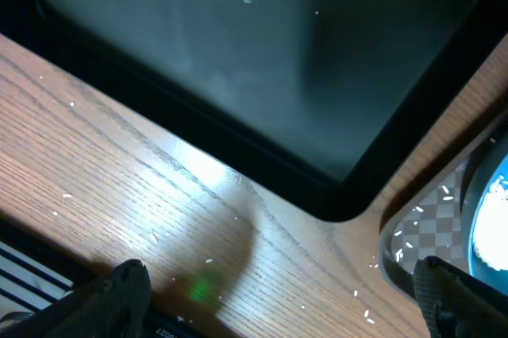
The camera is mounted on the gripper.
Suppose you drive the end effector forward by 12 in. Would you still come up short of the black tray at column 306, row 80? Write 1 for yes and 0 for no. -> 0
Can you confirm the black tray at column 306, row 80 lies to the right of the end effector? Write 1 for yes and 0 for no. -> 1
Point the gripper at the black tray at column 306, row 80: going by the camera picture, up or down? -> I'd say up.
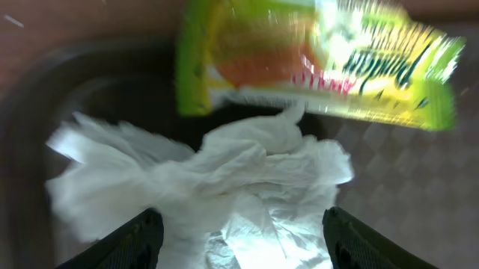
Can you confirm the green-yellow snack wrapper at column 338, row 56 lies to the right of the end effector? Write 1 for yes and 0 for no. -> 1
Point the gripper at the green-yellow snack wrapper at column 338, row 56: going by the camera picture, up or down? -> I'd say up.
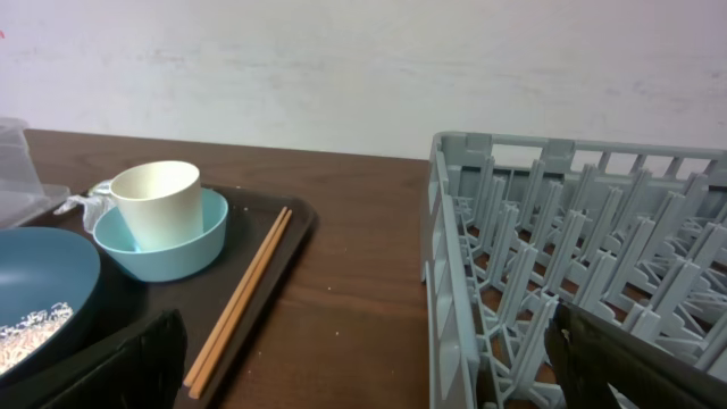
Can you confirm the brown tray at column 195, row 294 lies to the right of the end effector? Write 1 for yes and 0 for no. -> 0
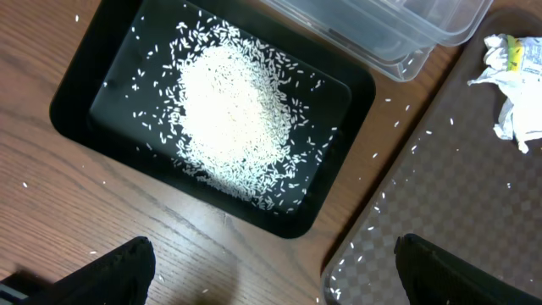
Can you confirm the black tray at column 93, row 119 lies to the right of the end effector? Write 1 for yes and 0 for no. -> 0
